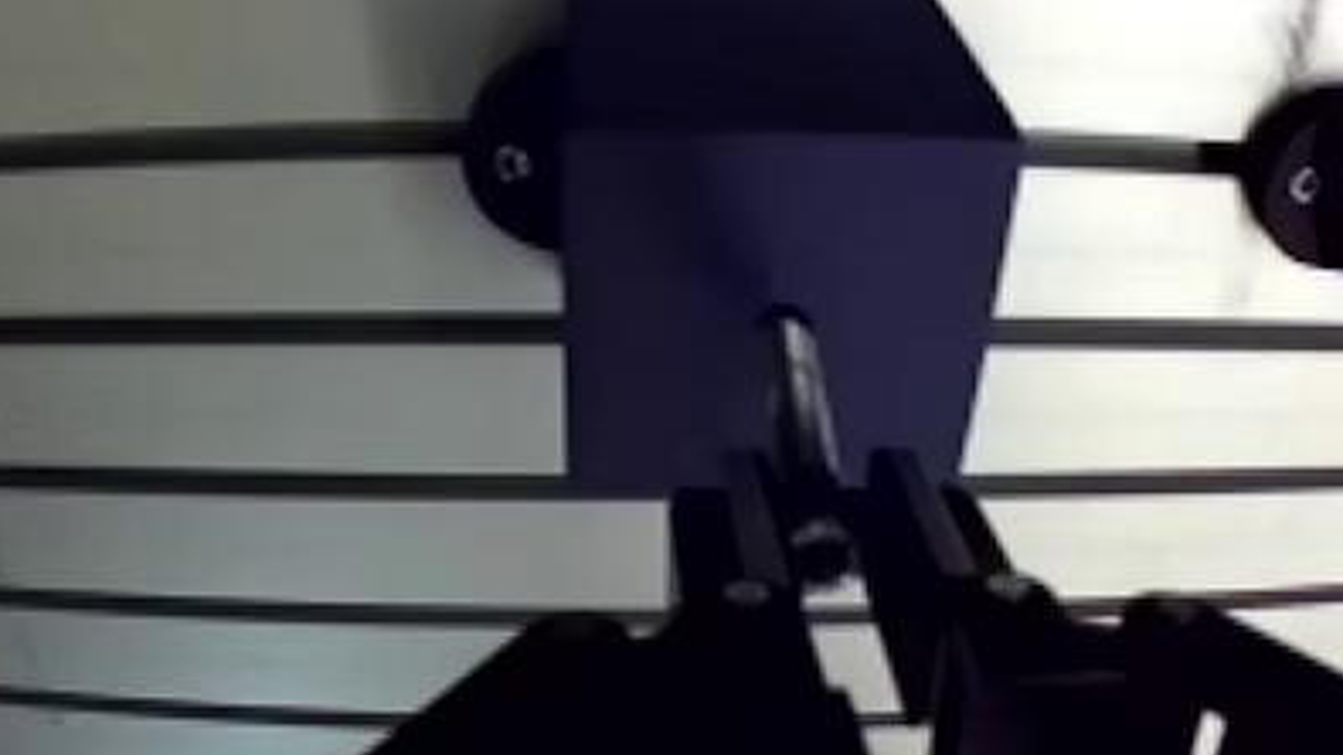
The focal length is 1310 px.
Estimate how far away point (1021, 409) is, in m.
0.319
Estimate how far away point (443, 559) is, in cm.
35.4
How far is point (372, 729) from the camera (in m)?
0.403
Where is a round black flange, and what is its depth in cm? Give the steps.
Pixel: (511, 161)
Opposite edges: (509, 232), (513, 58)
Size in pixels = sqrt((513 - 509)**2 + (232 - 58)**2) = 174 px
True size ~ 3.6 cm
Distance = focal length * true size / size in pixels = 1310 * 3.6 / 174 = 27.1 cm
